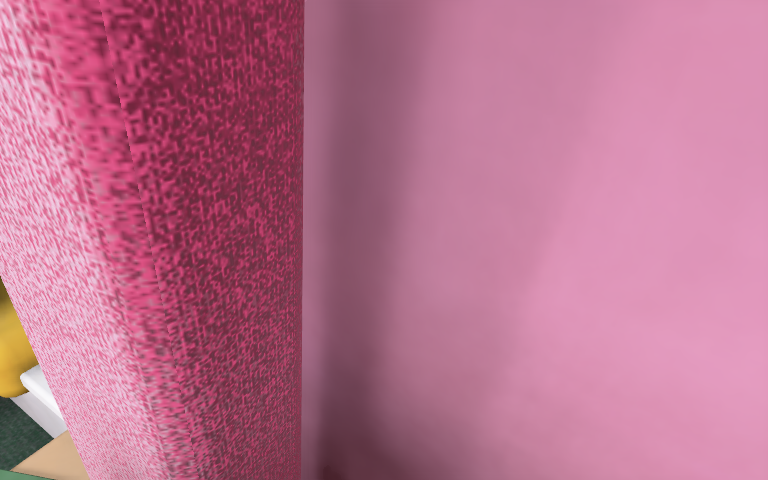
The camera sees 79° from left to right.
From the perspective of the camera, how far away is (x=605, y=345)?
1.954ft

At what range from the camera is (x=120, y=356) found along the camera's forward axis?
32.7cm

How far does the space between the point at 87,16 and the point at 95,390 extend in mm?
313

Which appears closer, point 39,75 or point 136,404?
point 39,75

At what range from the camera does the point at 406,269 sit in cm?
71.8

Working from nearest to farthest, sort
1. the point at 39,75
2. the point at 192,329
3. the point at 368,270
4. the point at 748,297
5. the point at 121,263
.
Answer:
the point at 39,75, the point at 121,263, the point at 192,329, the point at 748,297, the point at 368,270

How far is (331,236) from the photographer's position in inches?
30.45

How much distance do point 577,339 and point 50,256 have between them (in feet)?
1.895

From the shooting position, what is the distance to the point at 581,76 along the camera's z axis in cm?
47.9

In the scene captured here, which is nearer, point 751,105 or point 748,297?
point 751,105

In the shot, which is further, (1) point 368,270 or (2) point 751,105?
(1) point 368,270

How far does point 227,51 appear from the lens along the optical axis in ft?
0.874

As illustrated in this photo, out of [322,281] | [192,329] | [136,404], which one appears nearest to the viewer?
[192,329]

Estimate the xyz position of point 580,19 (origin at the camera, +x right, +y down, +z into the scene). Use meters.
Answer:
(0.193, -0.217, 0.458)

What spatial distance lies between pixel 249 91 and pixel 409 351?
1.939 feet

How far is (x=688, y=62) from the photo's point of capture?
42.8 centimetres

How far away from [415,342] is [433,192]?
0.908 feet

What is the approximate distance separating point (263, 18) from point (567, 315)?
50.6 cm

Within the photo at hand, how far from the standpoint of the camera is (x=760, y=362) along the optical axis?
19.95 inches

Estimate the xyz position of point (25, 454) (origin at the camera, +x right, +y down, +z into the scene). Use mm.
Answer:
(-1222, 731, 1588)

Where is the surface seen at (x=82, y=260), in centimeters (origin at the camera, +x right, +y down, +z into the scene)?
(-18.6, 1.3, 28.7)

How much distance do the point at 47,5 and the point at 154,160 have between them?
8.1 centimetres

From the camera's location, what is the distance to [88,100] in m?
0.225
